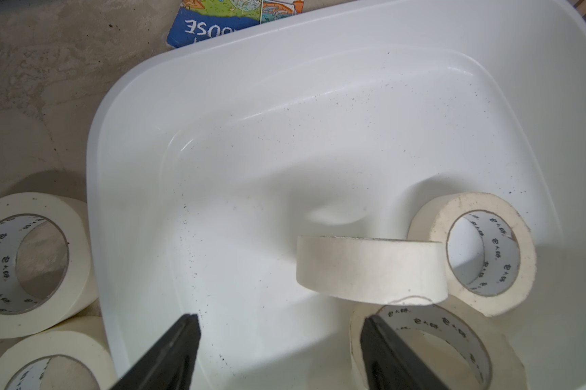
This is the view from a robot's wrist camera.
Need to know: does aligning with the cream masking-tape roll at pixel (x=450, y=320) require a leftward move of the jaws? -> No.
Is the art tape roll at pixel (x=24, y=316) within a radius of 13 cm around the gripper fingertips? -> No.
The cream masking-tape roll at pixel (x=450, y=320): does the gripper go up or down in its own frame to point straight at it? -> down
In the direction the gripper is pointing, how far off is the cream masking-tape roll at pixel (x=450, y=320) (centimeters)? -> 6.7
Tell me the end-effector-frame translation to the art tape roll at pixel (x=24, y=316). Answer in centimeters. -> 21.7 to the left, 8.0 down, 6.5 forward
